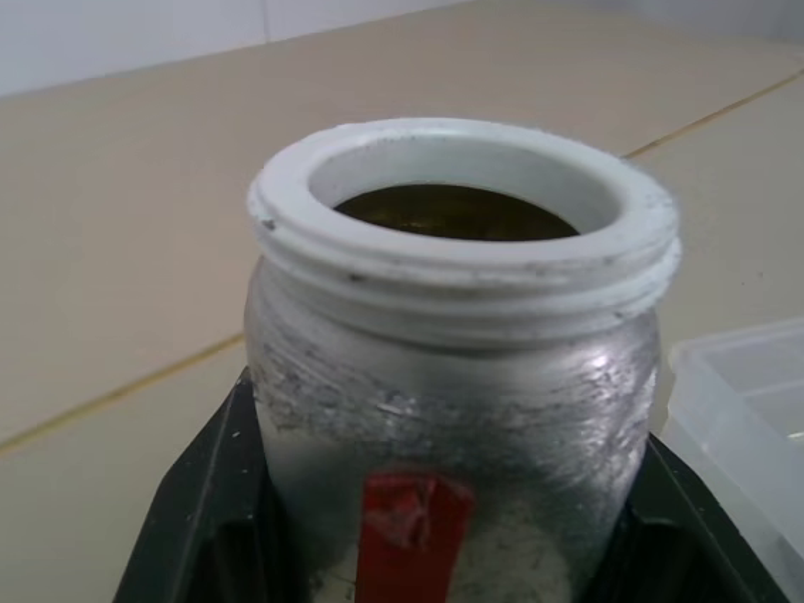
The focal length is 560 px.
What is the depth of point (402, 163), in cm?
6.7
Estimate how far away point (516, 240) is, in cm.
6.9
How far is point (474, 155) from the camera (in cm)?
6.6
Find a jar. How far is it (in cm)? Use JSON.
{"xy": [485, 363], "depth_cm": 5.1}
